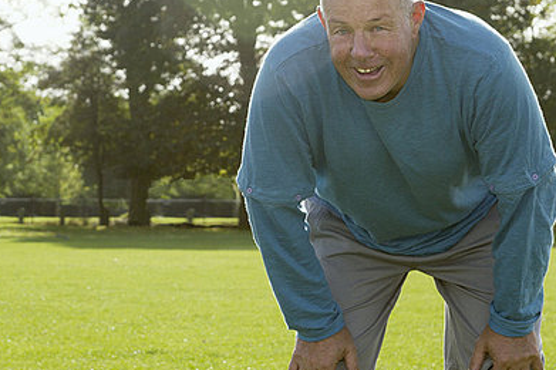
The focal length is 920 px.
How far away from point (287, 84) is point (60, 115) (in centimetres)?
3545

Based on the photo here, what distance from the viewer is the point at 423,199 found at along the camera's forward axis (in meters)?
2.86

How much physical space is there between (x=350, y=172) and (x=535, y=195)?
21.7 inches

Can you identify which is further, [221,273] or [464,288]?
[221,273]

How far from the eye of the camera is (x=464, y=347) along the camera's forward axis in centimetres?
300

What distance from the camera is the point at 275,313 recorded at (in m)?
8.68

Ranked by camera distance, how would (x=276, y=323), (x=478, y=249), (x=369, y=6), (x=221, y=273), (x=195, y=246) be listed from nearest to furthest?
1. (x=369, y=6)
2. (x=478, y=249)
3. (x=276, y=323)
4. (x=221, y=273)
5. (x=195, y=246)

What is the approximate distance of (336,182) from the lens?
2.91m

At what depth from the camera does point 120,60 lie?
1368 inches

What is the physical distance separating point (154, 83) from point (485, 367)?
33.5 m

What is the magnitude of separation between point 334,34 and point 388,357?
13.7ft

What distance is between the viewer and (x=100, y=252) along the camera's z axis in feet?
63.0

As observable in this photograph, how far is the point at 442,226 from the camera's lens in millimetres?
2999

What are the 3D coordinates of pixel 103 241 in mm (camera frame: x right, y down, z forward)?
(-4818, 1547, 25173)

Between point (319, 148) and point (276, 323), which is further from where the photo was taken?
point (276, 323)

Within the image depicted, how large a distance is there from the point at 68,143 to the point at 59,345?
99.7 ft

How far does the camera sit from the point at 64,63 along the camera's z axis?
36079 millimetres

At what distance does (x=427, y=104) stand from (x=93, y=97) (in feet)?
112

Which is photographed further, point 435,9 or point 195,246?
point 195,246

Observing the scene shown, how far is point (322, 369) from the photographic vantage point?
2.75 meters

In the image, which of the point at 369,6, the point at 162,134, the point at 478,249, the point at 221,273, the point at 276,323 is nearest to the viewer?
the point at 369,6

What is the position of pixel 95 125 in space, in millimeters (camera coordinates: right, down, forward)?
(-7145, -2317, 35870)

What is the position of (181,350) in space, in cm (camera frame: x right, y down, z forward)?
(-70, 120, 663)
